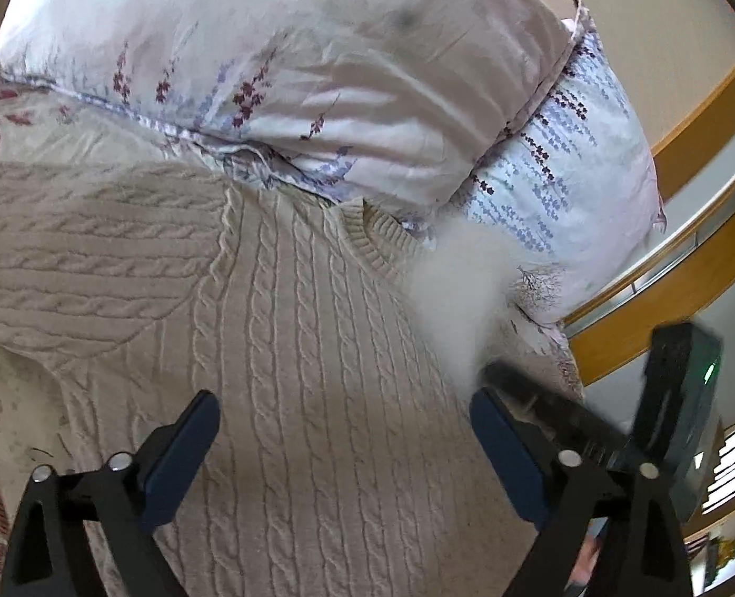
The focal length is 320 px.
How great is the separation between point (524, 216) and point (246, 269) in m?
0.342

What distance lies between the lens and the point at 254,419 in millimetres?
135

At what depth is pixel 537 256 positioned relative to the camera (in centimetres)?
40.8

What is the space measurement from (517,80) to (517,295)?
1.083 feet

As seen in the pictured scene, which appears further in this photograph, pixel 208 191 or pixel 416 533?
pixel 208 191

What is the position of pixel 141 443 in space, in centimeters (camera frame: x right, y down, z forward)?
(-8.5, 5.5, 9.1)

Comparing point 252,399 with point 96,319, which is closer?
point 96,319

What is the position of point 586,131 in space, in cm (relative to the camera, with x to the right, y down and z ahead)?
(28.5, -21.4, 30.4)

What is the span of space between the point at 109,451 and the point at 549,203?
470 millimetres

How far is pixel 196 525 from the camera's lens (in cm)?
8.9

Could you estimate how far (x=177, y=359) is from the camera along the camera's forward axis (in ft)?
0.403

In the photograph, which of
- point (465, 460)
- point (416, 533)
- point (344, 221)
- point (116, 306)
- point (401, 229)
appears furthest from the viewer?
point (401, 229)

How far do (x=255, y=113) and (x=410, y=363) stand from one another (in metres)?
0.217

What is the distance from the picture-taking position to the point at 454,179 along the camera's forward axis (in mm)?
309

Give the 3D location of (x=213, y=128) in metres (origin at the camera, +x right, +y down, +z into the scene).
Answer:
(-0.114, -0.130, 0.199)

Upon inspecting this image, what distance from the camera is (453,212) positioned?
37.0 cm

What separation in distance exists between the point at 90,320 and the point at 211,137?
18.2 centimetres

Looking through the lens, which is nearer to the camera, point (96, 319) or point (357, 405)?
point (96, 319)

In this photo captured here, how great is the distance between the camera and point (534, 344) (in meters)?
0.489

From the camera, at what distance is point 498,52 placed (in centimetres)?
21.2

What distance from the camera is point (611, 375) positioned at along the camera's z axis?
153.5 centimetres

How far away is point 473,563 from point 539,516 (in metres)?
0.172

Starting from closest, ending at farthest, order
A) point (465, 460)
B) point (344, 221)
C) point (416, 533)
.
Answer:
point (416, 533) → point (465, 460) → point (344, 221)
